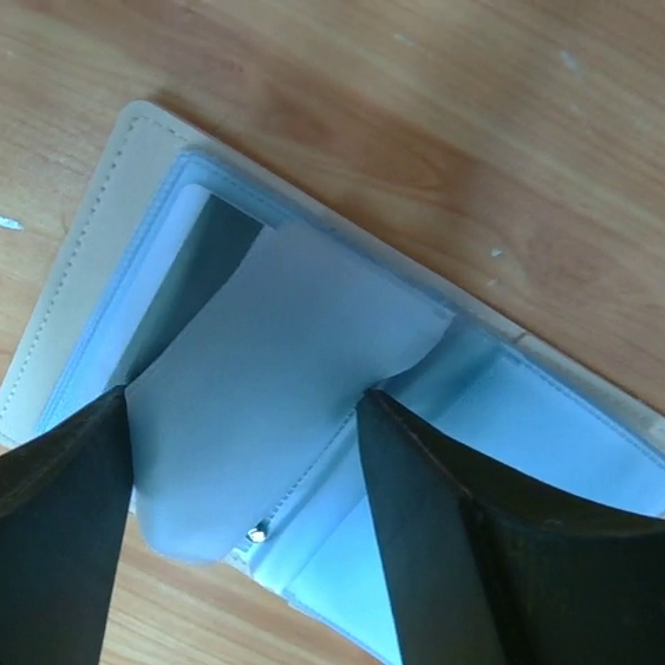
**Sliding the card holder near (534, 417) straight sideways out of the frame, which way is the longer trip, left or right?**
left

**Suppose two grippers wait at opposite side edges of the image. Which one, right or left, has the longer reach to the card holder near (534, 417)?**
left

